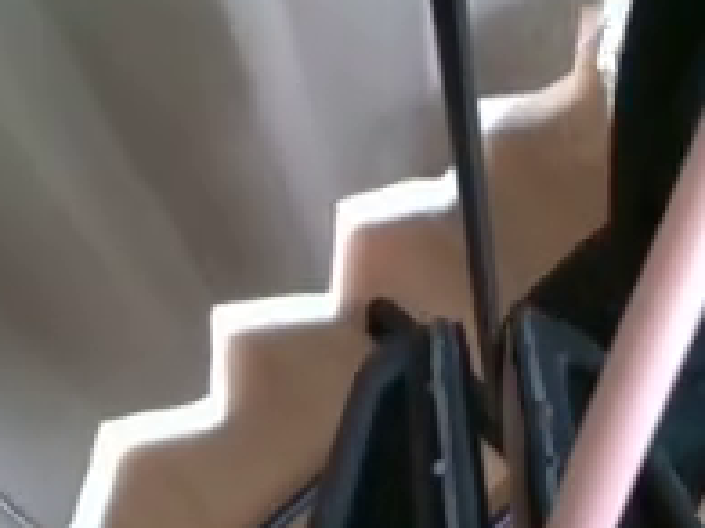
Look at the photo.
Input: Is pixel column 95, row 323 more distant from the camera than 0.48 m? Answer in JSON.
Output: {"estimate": true}
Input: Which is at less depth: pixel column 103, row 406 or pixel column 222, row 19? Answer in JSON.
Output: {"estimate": "pixel column 222, row 19"}
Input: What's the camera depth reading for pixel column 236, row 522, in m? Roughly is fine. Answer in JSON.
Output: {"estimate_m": 1.3}
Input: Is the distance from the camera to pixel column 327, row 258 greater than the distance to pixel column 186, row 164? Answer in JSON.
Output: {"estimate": true}
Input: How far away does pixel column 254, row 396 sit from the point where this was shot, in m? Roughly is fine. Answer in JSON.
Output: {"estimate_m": 1.4}
